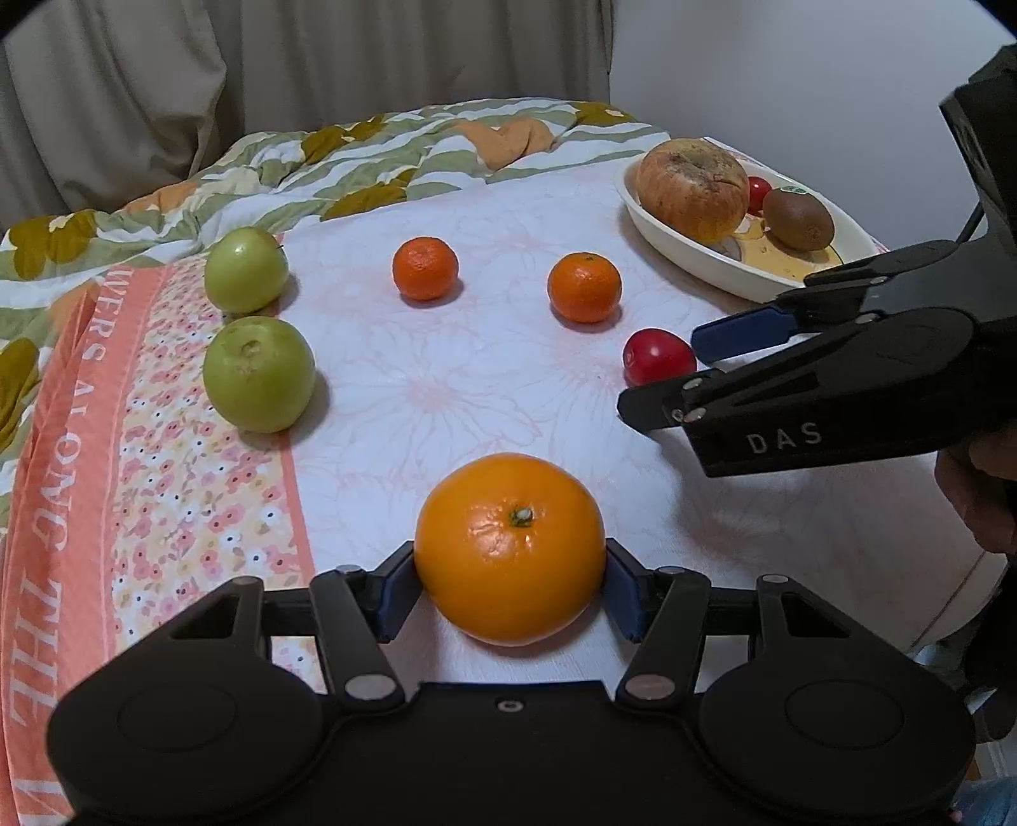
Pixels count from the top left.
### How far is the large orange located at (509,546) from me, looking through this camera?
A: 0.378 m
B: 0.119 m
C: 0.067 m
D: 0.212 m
B

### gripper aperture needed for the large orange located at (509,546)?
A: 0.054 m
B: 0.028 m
A

